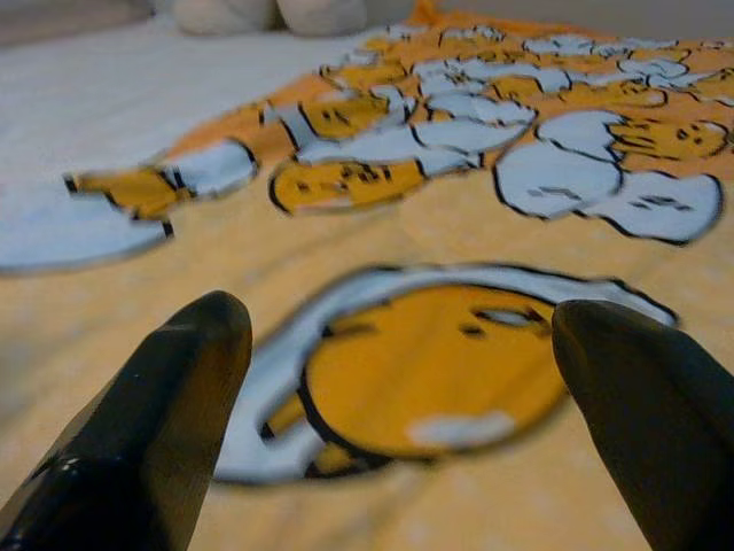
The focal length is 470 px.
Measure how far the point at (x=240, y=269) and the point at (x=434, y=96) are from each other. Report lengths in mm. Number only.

437

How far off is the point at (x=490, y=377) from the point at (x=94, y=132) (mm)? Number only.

568

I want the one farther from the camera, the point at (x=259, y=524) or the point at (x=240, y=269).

point at (x=240, y=269)

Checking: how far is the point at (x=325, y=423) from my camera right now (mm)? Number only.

211

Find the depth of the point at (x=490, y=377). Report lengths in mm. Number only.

230

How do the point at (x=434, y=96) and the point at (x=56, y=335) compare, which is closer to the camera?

point at (x=56, y=335)

